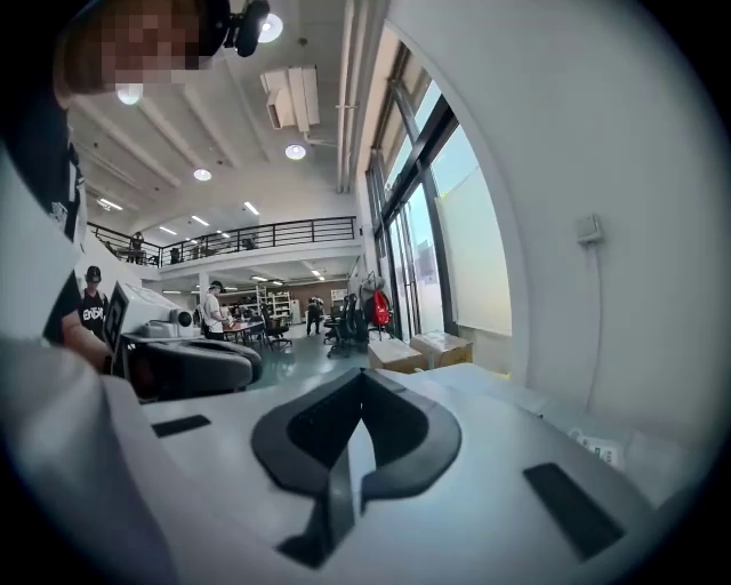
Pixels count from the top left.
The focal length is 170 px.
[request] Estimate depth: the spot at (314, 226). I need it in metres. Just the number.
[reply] 4.96
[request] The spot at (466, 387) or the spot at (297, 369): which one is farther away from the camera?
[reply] spot at (297, 369)
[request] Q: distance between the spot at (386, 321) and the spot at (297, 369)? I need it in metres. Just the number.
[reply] 1.74
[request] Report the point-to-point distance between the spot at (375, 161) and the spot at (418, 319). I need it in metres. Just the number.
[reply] 3.78
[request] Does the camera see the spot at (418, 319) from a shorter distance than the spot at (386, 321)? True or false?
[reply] true
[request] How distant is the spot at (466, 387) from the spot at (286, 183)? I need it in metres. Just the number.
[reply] 6.16
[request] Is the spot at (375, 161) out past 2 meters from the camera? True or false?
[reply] true
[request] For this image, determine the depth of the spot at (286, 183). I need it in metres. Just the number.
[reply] 4.65
